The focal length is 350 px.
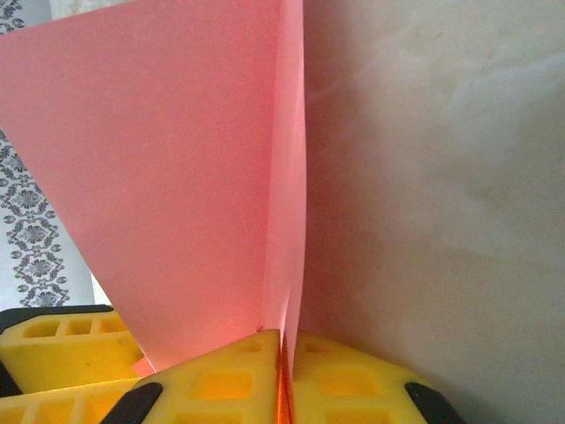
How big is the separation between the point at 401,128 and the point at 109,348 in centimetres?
12.2

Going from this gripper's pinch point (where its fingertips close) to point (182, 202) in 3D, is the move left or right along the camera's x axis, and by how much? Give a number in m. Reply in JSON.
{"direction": "left", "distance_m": 0.031}

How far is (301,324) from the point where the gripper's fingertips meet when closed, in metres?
0.011

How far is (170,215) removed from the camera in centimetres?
10.7

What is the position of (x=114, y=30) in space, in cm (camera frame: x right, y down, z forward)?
(-4.5, -5.0, 9.3)

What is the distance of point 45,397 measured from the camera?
93mm

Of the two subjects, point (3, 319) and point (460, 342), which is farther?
point (3, 319)

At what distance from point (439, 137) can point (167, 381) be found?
0.217 feet

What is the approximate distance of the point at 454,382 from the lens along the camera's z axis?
0.064 meters

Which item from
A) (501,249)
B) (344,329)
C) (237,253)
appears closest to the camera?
(501,249)

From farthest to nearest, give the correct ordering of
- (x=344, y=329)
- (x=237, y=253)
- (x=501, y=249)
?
(x=237, y=253)
(x=344, y=329)
(x=501, y=249)

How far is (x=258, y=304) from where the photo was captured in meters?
0.112

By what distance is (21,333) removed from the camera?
12.0 cm

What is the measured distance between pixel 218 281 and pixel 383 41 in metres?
0.081

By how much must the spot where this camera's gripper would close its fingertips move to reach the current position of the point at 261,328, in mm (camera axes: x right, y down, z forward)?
(-7, 2, 20)

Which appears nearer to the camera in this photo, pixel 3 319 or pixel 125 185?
pixel 125 185

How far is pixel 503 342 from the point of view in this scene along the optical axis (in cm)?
5.6

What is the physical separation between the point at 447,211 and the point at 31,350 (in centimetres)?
13.4

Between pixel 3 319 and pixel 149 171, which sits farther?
pixel 3 319

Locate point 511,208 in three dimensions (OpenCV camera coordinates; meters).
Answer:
(0.035, -0.001, 0.052)

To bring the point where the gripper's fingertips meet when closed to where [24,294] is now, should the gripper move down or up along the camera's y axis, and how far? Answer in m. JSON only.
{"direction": "down", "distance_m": 0.096}

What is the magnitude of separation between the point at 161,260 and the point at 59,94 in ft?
0.184

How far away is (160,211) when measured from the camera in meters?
0.106

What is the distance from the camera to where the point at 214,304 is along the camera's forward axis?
114 mm

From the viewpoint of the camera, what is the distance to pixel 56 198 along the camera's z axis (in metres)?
0.106

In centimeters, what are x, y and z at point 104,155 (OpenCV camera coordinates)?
(-5.3, -1.8, 10.2)
